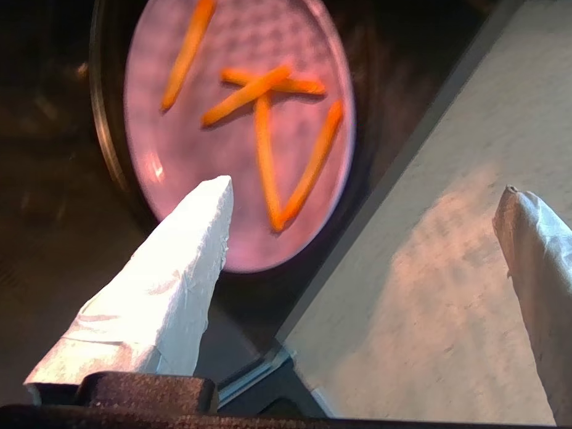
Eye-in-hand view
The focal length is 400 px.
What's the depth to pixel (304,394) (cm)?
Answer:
Somewhere near 33.8 cm.
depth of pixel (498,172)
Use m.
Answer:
The depth is 0.231 m.
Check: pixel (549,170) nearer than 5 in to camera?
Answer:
No.
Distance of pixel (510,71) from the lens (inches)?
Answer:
It's about 8.6 in away.
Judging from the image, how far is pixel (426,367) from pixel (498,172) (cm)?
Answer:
Somewhere around 14.8 cm.
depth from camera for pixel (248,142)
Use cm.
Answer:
28.4 cm.
